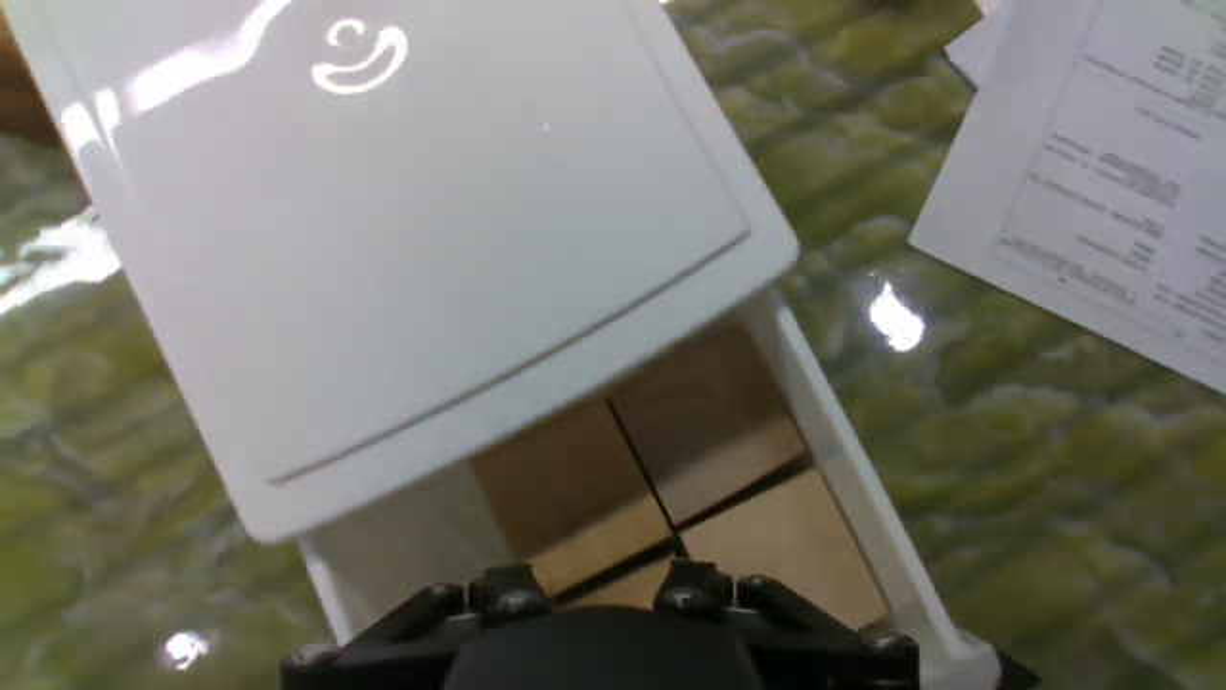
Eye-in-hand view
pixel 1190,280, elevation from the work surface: 0 mm
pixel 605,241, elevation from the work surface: 189 mm
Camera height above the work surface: 425 mm
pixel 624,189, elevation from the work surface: 189 mm
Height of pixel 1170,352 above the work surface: 0 mm
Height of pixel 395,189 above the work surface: 188 mm
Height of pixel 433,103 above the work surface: 188 mm
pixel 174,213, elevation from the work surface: 189 mm
